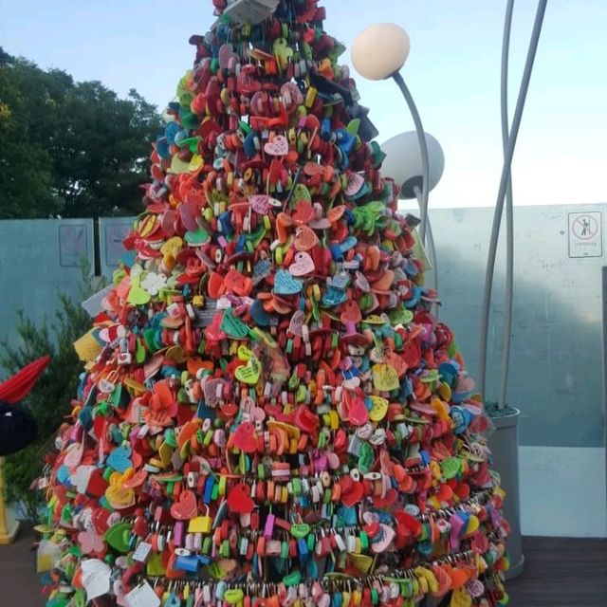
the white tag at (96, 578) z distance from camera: 308 centimeters.
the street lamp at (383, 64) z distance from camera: 480 centimeters.
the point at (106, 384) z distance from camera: 316 centimeters.
